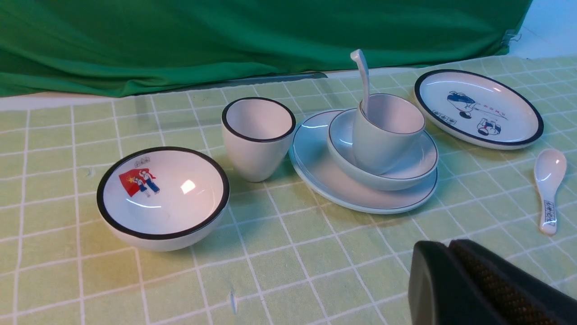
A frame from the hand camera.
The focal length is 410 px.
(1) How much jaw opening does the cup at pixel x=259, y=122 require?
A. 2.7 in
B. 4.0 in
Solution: A.
